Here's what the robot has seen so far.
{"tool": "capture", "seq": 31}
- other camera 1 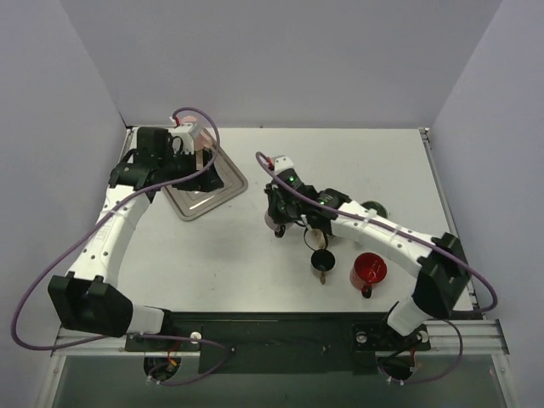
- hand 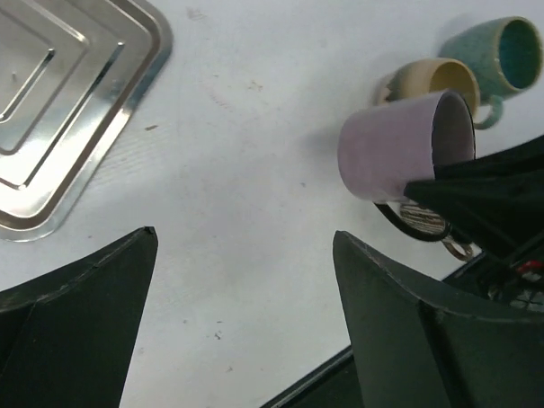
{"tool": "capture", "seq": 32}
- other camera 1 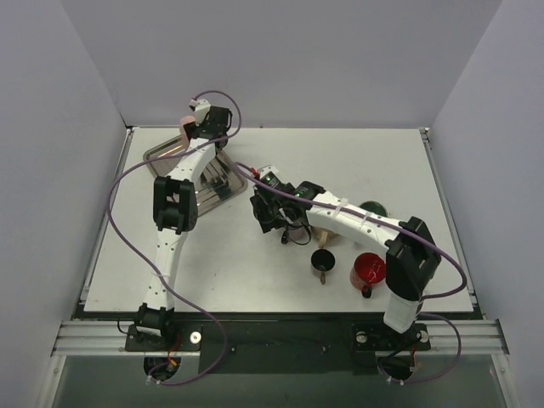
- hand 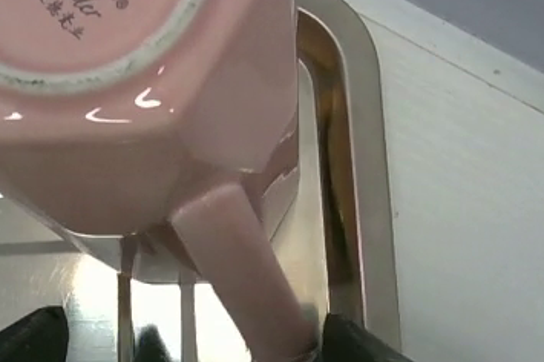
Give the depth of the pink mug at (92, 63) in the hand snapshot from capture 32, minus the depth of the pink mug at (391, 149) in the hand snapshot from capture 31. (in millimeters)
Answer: -177 mm
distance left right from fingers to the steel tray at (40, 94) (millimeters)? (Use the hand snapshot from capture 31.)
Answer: left 194 mm
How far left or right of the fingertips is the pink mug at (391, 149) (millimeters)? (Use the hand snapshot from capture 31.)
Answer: right 108 mm
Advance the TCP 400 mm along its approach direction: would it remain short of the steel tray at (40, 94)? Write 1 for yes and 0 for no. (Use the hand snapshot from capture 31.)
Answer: 0
